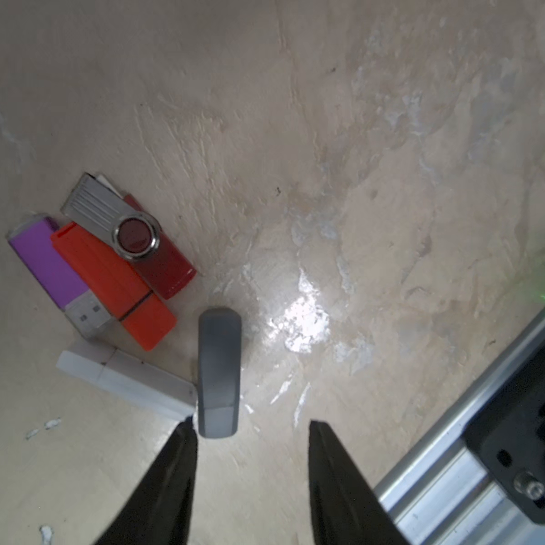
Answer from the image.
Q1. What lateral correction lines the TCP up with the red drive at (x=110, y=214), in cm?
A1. left: 5.6

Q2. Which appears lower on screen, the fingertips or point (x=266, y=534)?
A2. point (x=266, y=534)

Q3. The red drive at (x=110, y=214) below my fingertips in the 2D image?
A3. nope

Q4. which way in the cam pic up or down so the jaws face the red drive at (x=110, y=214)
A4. up

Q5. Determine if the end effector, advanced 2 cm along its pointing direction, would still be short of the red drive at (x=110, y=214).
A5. yep

